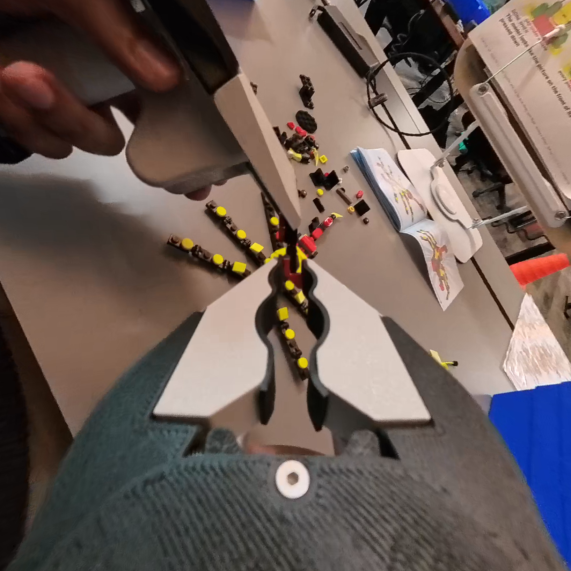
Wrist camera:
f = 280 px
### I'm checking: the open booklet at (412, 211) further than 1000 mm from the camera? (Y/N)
N

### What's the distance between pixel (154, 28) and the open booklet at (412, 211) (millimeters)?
394 mm

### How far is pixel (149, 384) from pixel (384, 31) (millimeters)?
3082 mm

